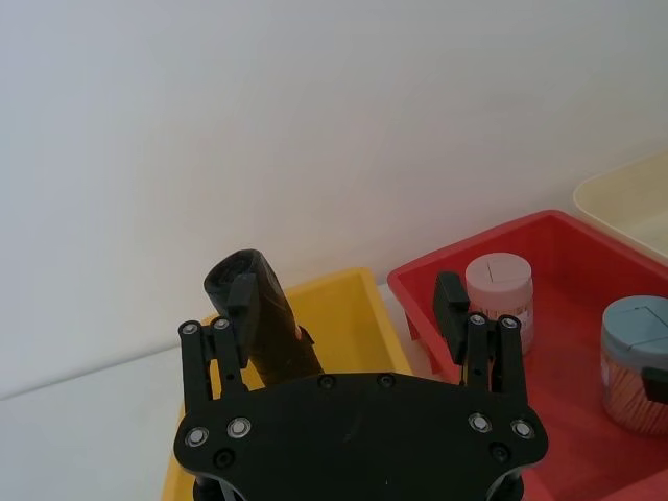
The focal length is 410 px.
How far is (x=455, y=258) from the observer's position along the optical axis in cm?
40.0

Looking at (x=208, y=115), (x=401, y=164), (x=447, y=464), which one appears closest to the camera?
(x=447, y=464)

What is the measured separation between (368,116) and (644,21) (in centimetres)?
30.2

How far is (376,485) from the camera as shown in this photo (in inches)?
3.58

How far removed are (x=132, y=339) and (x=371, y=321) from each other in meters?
0.284

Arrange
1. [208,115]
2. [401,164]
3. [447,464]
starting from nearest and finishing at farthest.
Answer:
[447,464] < [208,115] < [401,164]

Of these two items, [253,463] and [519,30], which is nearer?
[253,463]

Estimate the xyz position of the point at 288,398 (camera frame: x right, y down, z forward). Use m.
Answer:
(-0.012, 0.040, 0.113)

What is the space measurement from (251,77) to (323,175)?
0.110 m

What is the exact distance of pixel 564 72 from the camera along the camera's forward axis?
0.416 m

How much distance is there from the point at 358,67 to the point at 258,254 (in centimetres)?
19.6

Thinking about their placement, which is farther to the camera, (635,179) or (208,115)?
(635,179)

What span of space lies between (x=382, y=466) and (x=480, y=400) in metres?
0.034

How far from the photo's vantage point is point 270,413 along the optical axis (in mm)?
108

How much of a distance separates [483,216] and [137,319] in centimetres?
40.6

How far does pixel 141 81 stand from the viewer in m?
0.340

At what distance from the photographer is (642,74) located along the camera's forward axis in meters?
0.437

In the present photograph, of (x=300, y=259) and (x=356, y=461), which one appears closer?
(x=356, y=461)

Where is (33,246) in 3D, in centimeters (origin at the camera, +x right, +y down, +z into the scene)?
(-28.9, -0.5, 39.2)

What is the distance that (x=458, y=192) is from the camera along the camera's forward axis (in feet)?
1.459

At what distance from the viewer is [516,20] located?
0.384 meters

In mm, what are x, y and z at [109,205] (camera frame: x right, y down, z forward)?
(-210, -44, 383)

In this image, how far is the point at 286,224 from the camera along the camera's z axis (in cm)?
41.9
